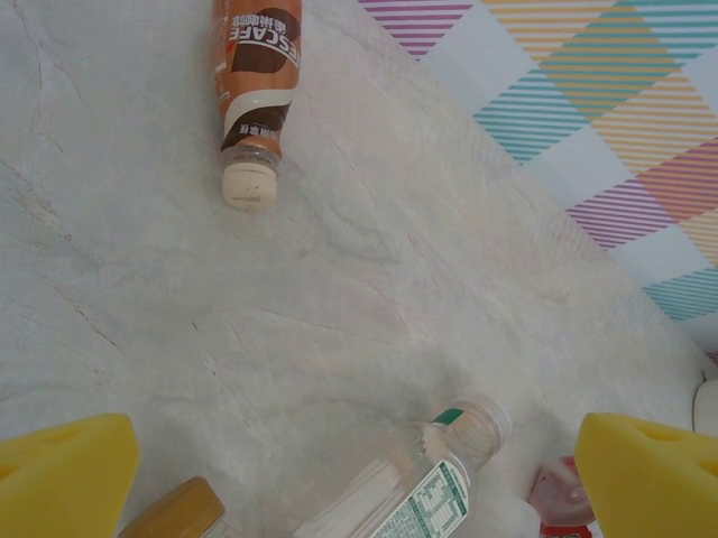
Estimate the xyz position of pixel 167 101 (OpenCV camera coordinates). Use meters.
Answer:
(-0.117, -0.107, 0.276)

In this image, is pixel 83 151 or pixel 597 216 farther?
pixel 597 216

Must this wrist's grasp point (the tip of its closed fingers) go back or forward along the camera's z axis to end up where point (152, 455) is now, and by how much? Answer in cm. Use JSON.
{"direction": "forward", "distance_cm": 11.5}

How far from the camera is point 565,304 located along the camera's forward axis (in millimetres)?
465

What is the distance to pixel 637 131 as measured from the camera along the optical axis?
1.492ft

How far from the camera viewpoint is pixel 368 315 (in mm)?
310

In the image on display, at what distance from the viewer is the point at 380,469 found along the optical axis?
0.227 m

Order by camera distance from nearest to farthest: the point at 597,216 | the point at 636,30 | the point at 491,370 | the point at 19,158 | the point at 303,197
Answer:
the point at 19,158, the point at 303,197, the point at 491,370, the point at 636,30, the point at 597,216

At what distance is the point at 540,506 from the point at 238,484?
9.05 inches

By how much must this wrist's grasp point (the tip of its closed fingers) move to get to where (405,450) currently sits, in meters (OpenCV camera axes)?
(0.028, 0.063, 0.147)

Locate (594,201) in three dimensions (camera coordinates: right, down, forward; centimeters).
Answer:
(29.3, -8.4, 53.1)

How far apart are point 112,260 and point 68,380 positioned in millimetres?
62

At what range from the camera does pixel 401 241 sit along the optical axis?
354 millimetres

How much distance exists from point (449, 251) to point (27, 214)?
11.73 inches

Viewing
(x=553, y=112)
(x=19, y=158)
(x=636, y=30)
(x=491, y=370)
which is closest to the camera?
(x=19, y=158)

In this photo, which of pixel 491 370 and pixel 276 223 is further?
pixel 491 370

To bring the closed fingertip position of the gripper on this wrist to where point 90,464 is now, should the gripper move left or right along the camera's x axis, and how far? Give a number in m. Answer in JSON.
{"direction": "left", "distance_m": 0.048}

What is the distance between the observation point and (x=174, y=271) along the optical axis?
243 millimetres

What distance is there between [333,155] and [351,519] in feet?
0.821

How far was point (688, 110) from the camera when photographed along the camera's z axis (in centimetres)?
42.5

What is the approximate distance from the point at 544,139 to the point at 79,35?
44.7cm

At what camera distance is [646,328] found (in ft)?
1.826

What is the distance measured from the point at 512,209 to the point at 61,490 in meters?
0.463

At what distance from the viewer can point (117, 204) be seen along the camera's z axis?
0.238 metres

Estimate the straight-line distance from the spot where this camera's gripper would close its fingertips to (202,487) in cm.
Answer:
12.7

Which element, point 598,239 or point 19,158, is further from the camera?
point 598,239

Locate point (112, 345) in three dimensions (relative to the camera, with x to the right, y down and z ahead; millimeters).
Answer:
(-117, 37, 214)
